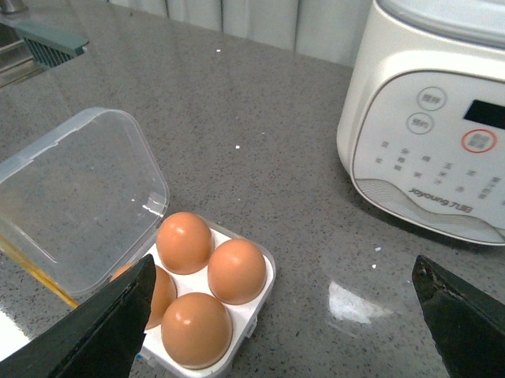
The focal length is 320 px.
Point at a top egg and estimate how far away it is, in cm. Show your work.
Location: (185, 242)
Edges: (176, 213), (193, 272)
Span in pixels = √((193 − 176)² + (272 − 213)²) = 61 px
Real span ≈ 4.6 cm
Depth = focal length × real span / span in pixels = 320 × 4.6 / 61 = 24.1 cm
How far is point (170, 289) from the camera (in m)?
0.216
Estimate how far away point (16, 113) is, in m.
0.459
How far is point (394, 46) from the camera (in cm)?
20.2
